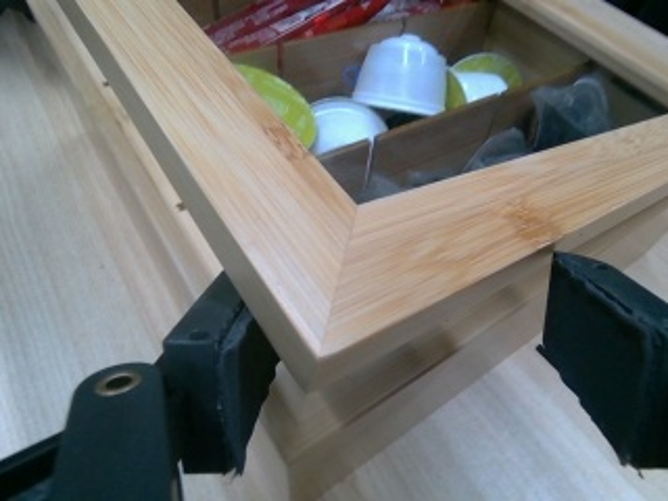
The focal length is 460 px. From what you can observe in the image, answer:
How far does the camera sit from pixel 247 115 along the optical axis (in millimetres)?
96

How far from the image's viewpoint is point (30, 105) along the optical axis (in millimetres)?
274

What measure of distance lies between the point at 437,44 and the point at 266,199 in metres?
0.204

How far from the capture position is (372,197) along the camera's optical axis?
17.2 centimetres

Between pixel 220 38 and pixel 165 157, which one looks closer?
pixel 165 157

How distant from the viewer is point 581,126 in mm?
187

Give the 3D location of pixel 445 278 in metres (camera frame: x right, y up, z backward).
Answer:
(0.019, -0.005, -0.076)

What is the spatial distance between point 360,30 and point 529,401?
0.184m

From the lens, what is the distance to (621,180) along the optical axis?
0.368 ft

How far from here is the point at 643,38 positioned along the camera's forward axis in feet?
1.330

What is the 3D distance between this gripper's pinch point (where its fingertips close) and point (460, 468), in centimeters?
9.8

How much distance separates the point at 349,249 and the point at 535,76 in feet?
0.724

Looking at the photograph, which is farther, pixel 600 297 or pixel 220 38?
pixel 220 38

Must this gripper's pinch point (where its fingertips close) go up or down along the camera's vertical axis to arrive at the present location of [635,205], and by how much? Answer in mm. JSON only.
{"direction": "up", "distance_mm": 18}

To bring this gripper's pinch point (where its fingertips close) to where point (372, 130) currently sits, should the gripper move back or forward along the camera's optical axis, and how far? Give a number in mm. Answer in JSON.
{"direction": "forward", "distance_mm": 83}

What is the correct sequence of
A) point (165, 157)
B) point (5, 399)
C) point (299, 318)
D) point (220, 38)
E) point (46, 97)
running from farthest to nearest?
point (46, 97), point (220, 38), point (5, 399), point (165, 157), point (299, 318)

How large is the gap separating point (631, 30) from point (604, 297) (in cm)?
47.2

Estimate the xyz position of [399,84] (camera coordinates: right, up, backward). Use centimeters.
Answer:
(3.0, 7.5, -20.2)

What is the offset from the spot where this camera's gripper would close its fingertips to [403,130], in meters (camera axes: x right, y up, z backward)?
(0.008, 0.052, -0.058)

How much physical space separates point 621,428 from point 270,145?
3.14 inches

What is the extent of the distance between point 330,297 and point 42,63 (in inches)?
12.46

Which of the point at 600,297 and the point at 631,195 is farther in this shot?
the point at 631,195

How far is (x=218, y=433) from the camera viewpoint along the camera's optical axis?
6.8cm

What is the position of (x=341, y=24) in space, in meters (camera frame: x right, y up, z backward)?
(0.004, 0.111, -0.223)

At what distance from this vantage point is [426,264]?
78 millimetres

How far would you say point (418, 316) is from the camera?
7.2 centimetres

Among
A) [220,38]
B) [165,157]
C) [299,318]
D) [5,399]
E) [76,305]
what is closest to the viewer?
[299,318]
